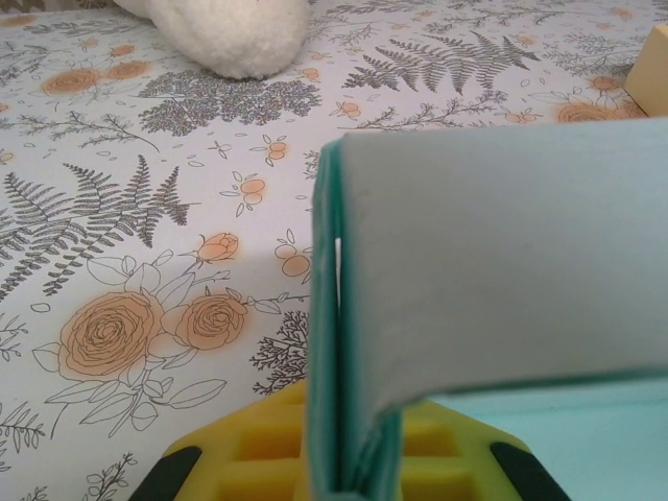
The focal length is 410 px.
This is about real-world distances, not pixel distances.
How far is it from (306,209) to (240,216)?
0.033 meters

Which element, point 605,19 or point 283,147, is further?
point 605,19

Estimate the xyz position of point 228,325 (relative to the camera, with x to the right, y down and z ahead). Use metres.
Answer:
(-0.044, 0.030, 0.165)

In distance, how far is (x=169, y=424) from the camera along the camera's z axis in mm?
140

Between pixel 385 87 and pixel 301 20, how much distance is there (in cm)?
7.3

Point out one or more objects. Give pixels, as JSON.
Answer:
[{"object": "box", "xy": [501, 261]}]

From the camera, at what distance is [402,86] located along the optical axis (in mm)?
288

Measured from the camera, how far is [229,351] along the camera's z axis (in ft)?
0.516

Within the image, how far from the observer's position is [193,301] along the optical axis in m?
0.172

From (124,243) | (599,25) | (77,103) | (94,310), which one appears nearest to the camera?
(94,310)

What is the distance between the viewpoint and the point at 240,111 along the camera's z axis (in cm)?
27.1

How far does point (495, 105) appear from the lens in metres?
0.269

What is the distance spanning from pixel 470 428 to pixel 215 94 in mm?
281

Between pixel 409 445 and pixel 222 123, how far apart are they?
0.781ft

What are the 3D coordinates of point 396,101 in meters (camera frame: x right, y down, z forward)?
(0.040, -0.101, 0.274)

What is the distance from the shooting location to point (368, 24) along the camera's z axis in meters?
0.362

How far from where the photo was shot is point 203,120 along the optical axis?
26.4 cm

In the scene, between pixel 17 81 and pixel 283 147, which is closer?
pixel 283 147
